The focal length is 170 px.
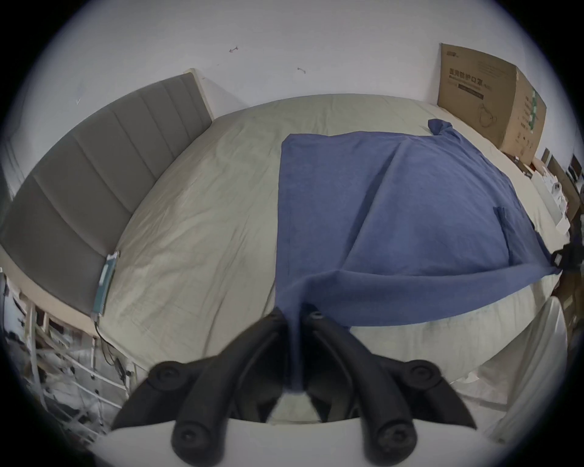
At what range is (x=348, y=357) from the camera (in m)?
0.054

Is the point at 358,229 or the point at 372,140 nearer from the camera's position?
the point at 358,229

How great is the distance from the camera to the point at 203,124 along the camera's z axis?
0.730m

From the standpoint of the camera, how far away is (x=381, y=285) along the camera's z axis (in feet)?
0.426

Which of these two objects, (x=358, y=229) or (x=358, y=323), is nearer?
(x=358, y=323)

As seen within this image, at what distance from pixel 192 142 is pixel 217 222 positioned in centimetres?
64.7

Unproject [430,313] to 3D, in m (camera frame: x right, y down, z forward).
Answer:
(0.138, 0.079, 0.125)

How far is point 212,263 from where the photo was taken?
222mm

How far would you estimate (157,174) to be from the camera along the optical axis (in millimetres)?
475

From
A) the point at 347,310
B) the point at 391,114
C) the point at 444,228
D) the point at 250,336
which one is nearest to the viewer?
the point at 250,336

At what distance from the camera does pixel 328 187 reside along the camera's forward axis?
26.3cm

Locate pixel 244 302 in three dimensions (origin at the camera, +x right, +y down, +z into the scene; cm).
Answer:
(-5.5, 7.8, 18.2)

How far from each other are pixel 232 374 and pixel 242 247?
19.3 centimetres

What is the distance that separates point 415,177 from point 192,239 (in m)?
0.401

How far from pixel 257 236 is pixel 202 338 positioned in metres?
0.153

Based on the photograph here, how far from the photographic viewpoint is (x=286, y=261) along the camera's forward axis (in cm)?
20.1

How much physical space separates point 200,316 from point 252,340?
0.505 feet

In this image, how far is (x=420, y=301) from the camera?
0.127m

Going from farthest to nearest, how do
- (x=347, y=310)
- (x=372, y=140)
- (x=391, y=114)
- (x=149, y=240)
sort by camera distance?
1. (x=391, y=114)
2. (x=372, y=140)
3. (x=149, y=240)
4. (x=347, y=310)

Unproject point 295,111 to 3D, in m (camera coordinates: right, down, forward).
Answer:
(0.012, -0.492, 0.581)

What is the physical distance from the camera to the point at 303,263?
19.3cm

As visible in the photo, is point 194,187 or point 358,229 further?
point 194,187

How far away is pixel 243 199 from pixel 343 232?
0.591 feet
